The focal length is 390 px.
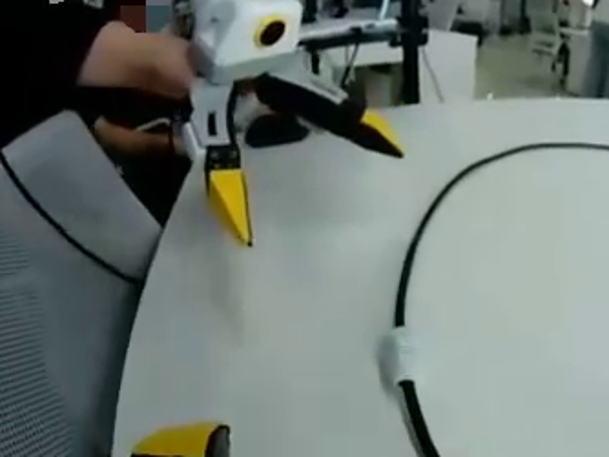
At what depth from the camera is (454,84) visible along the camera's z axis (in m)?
1.90

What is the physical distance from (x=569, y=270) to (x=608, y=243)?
0.06 m

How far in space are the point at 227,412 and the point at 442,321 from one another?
0.14 m

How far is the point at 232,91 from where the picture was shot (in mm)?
277

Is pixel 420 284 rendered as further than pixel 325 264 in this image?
No

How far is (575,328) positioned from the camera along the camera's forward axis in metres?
0.19

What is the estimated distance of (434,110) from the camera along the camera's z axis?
1.957ft

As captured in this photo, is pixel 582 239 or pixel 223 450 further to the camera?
pixel 582 239

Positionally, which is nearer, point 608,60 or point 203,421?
point 203,421

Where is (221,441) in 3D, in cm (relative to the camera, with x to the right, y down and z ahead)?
(-3.0, 6.3, 10.4)

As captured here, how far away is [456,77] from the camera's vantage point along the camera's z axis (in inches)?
73.96

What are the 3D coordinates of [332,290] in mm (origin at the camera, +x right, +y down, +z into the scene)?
(19, 43, 266)

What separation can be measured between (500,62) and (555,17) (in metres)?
1.35

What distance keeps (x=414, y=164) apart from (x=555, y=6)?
589.4 centimetres

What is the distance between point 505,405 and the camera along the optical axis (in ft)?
0.53

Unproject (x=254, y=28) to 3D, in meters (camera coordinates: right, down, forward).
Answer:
(-0.043, -0.136, 0.243)

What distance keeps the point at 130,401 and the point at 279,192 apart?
26.1 centimetres

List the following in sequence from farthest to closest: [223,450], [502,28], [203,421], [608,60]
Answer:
1. [502,28]
2. [608,60]
3. [203,421]
4. [223,450]

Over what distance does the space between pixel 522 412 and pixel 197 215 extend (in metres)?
0.35

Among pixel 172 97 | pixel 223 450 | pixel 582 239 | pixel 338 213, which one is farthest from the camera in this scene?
pixel 338 213

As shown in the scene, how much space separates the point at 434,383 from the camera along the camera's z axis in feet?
0.60

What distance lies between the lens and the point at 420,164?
0.42 metres

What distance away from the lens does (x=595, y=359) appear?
16.4 centimetres
